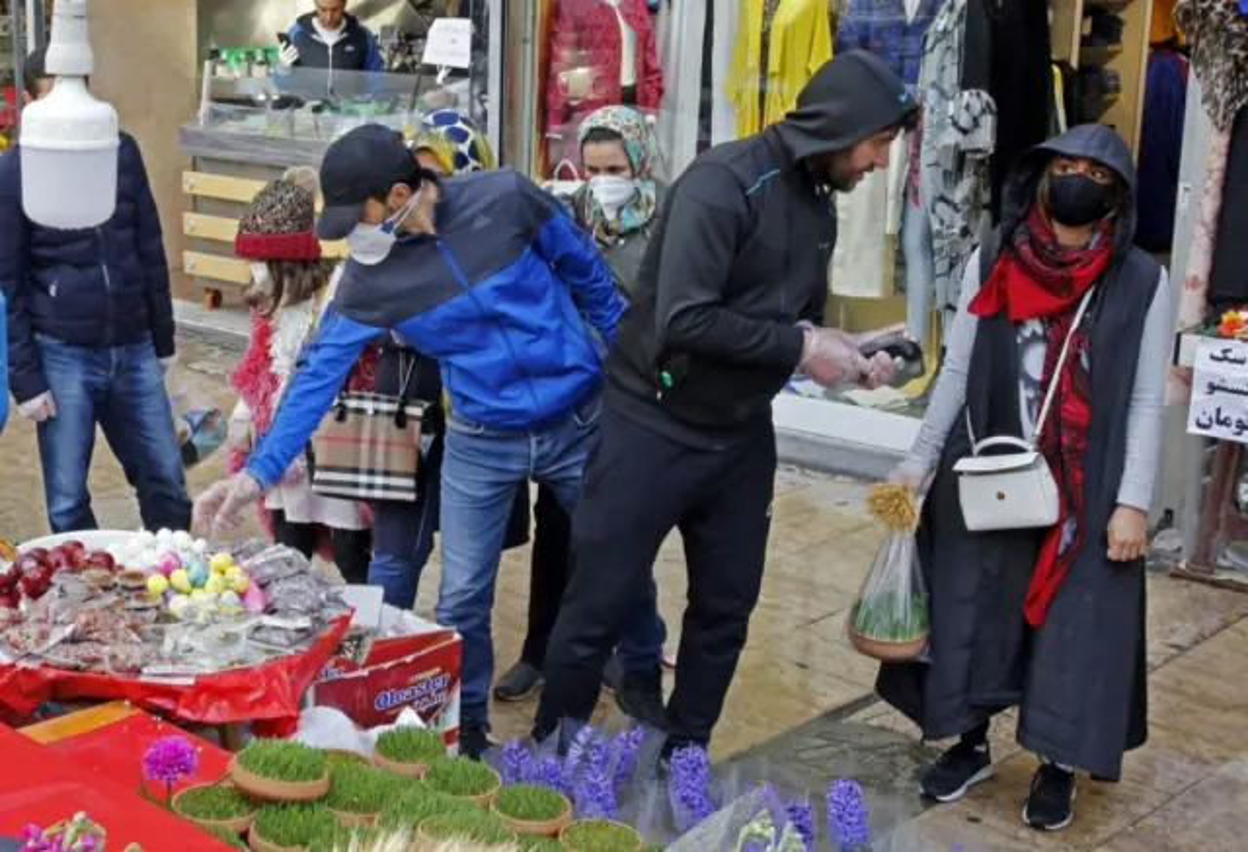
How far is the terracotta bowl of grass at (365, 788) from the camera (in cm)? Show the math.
Edge pixels: (328, 787), (397, 787)
Physical size ~ 10.7 cm
Apparent size = 397 - 328 = 69 px
Focal length ~ 1710 px
Distance from the camera = focal length * physical size / apparent size = 1710 * 10.7 / 69 = 265.2 cm
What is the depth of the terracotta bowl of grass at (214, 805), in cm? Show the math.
Edge pixels: (176, 793), (246, 832)
Physical size ~ 12.2 cm
Apparent size = sqrt((246 - 176)**2 + (832 - 793)**2) = 80 px
Distance from the camera = focal length * physical size / apparent size = 1710 * 12.2 / 80 = 260.8 cm
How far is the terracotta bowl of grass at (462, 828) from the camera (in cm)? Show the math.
Edge pixels: (416, 826), (520, 847)
Physical size ~ 14.6 cm
Apparent size = sqrt((520 - 416)**2 + (847 - 826)**2) = 106 px
Distance from the camera = focal length * physical size / apparent size = 1710 * 14.6 / 106 = 235.5 cm
